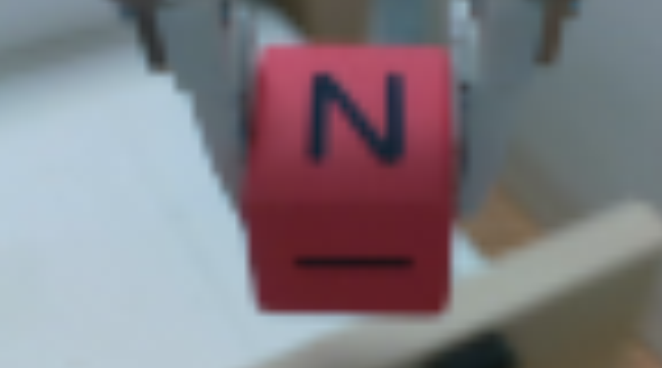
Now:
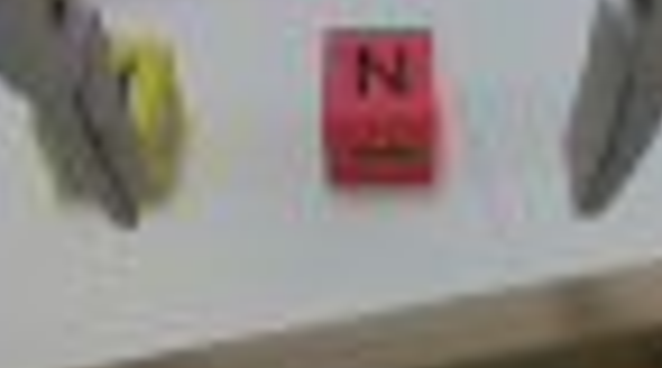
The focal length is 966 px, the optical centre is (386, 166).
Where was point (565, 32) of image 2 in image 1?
hidden
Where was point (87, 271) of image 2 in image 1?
out of view
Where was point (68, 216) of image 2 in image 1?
out of view
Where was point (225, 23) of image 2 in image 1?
out of view
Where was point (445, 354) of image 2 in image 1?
out of view
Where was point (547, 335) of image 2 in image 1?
out of view
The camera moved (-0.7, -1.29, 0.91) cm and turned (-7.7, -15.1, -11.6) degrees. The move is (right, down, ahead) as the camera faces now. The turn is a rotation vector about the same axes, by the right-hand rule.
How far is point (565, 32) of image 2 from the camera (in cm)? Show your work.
Match in image 1: hidden, so can't triangulate
Estimated depth ≈ 35.1 cm
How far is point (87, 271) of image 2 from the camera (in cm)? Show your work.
Match in image 1: out of view, so can't triangulate
Estimated depth ≈ 29.2 cm
